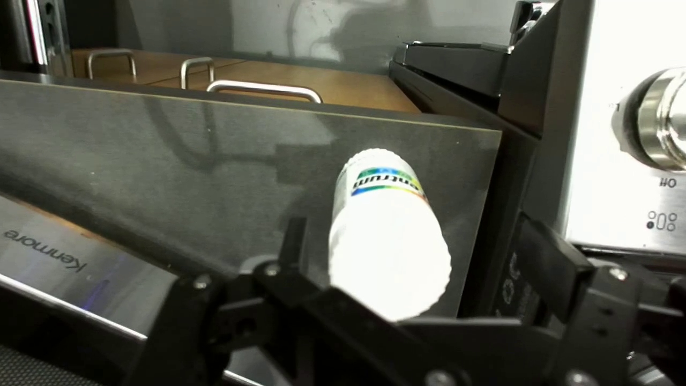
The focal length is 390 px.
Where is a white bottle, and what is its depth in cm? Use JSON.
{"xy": [389, 256], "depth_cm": 17.1}
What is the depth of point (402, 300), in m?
0.18
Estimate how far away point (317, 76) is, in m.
0.79
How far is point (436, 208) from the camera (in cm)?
27.3
